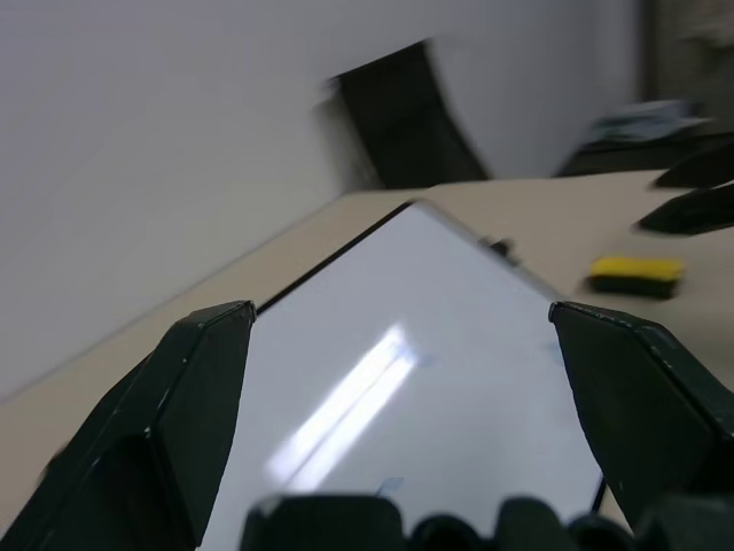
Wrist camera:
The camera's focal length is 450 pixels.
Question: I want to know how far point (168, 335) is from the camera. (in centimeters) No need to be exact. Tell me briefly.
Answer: 7 centimetres.

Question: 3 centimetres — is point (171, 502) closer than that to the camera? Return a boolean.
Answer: False

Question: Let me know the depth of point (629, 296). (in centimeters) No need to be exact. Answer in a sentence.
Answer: I'd say 40 centimetres.

